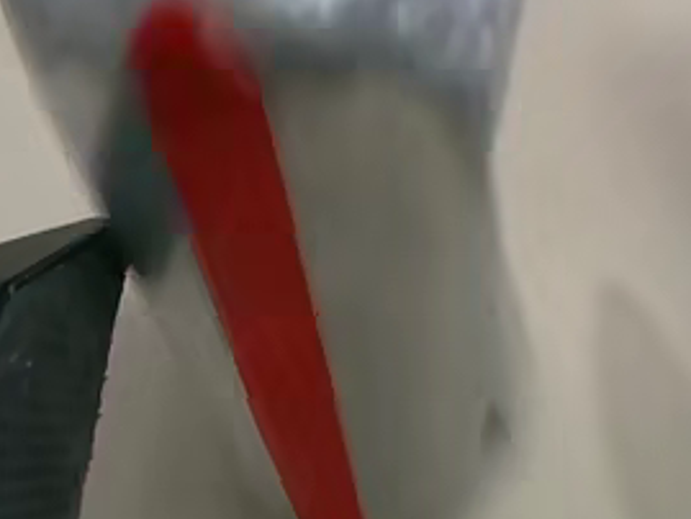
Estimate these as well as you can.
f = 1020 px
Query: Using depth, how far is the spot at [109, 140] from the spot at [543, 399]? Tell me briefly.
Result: About 9.4 cm, straight-line.
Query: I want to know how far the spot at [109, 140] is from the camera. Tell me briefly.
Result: 8.7 cm or so.
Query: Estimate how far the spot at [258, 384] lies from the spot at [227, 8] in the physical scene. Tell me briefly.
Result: About 4.8 cm, straight-line.
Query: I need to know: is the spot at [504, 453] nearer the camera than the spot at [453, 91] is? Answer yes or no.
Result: no
